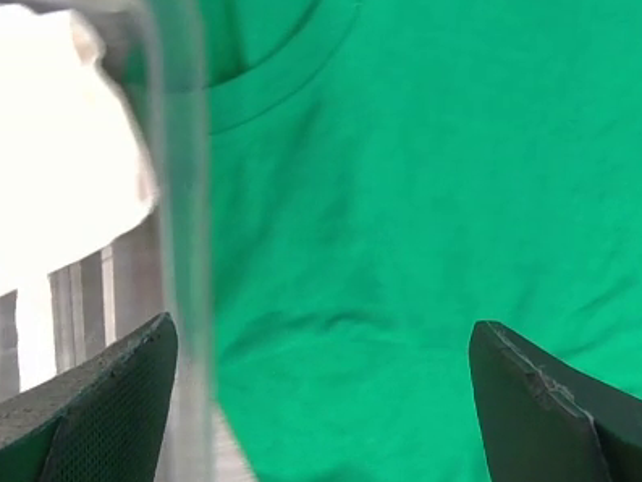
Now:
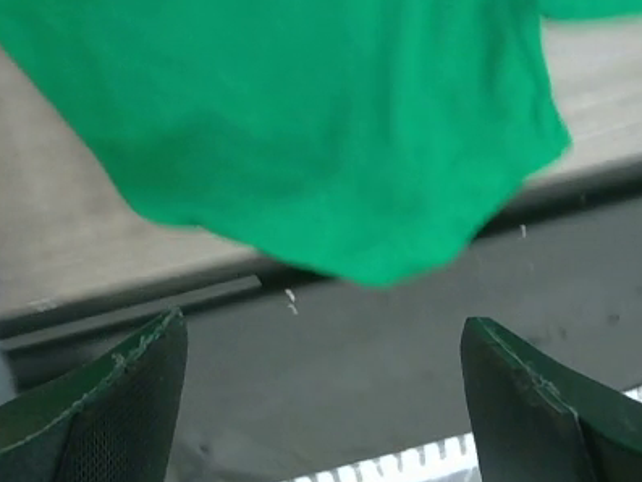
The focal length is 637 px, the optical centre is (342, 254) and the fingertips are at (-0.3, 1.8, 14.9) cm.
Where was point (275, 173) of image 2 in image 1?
out of view
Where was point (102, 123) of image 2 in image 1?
[270, 462]
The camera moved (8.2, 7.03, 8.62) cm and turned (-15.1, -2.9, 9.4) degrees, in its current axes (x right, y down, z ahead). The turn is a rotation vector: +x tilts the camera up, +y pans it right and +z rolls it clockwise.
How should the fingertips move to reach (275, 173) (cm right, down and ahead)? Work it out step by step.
Same point in image 1: out of view, so can't triangulate
Estimated depth ≈ 25.2 cm
Right of the camera = (x - centre x) · depth / focal length = (275 - 342) · 25.2 / 637 = -2.7 cm
Down from the camera = (y - centre y) · depth / focal length = (173 - 254) · 25.2 / 637 = -3.2 cm
From the fingertips = (right, down, depth) - fingertips = (-2.7, -3.2, 25.2) - (-0.3, 1.8, 14.9) = (-2.4, -5.0, 10.3) cm
Is that point where the fingertips would close? no
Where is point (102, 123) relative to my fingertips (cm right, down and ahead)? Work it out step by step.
Same point in image 1: (270, 462)
Lens distortion: small
With the camera's turn undone = (270, 462) rotated by (15.1, 2.9, -9.4) degrees = (325, 293)
Disparity in x = 325 - 102 = 223 px
Pixels from centre = 325 - 342 = -17 px
Depth = (focal length · move right - pixels from centre · move ahead) / disparity = (637 · 8.2 - (-17) · 8.62) / 223 = (5223.4 - (-146.54)) / 223 = 5369.94 / 223 = 24.1 cm
Right of the camera = (x - centre x) · depth / focal length = (102 - 342) · 24.1 / 637 = -9.1 cm
Down from the camera = (y - centre y) · depth / focal length = (123 - 254) · 24.1 / 637 = -5.0 cm
From the fingertips = (right, down, depth) - fingertips = (-9.1, -5.0, 24.1) - (-0.3, 1.8, 14.9) = (-8.8, -6.8, 9.2) cm
Is that point where the fingertips would close? no
